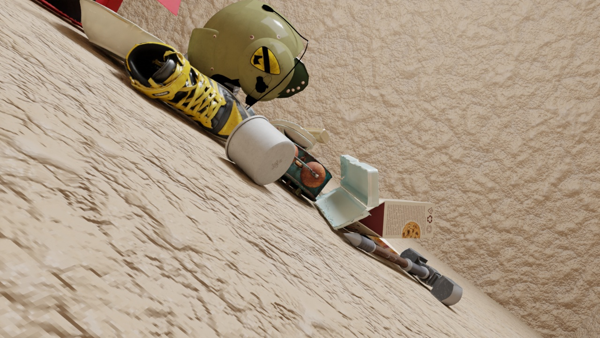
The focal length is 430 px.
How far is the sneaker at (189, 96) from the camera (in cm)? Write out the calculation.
Edges: (129, 51), (243, 120)
Real size across the line of sight ≈ 21.8 cm
Size in pixels = sqrt((243 - 129)^2 + (120 - 51)^2) = 133 px
Distance = focal length * real size / size in pixels = 430 * 21.8 / 133 = 70.5 cm
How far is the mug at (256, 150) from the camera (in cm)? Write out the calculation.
Edges: (235, 127), (285, 173)
Real size across the line of sight ≈ 10.2 cm
Size in pixels = sqrt((285 - 235)^2 + (173 - 127)^2) = 68 px
Distance = focal length * real size / size in pixels = 430 * 10.2 / 68 = 64.5 cm
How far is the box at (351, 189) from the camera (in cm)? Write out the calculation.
Edges: (369, 165), (333, 228)
Real size across the line of sight ≈ 13.6 cm
Size in pixels = sqrt((369 - 333)^2 + (228 - 165)^2) = 73 px
Distance = focal length * real size / size in pixels = 430 * 13.6 / 73 = 80.1 cm
